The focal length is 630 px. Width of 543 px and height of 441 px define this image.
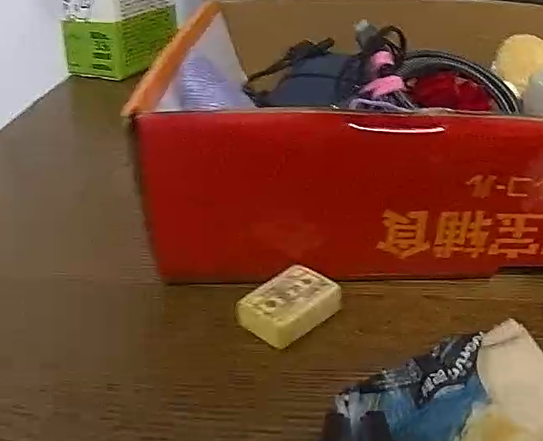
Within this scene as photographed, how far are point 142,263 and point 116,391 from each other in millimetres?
73

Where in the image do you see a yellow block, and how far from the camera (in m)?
[291,303], 0.214 m

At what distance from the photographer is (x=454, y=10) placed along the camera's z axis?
39.3cm

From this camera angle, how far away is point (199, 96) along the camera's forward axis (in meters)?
0.258

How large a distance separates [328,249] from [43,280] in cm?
12.0

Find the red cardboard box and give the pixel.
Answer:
[488,223]

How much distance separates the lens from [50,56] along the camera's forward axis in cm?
70.9

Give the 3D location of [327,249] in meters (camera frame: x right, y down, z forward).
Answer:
(0.020, 0.010, 0.230)

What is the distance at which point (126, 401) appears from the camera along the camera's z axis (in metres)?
0.192

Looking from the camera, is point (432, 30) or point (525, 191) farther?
point (432, 30)

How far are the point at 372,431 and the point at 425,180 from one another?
0.376ft

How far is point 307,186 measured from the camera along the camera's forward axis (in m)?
0.215

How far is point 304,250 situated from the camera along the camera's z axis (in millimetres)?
231

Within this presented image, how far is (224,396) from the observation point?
19.2 centimetres

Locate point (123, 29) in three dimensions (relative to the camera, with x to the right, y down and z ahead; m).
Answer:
(-0.117, -0.149, 0.467)

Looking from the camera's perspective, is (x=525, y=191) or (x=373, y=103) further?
(x=373, y=103)

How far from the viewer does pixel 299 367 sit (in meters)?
0.201

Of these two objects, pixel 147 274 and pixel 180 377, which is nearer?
pixel 180 377

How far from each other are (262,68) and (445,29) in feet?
0.412
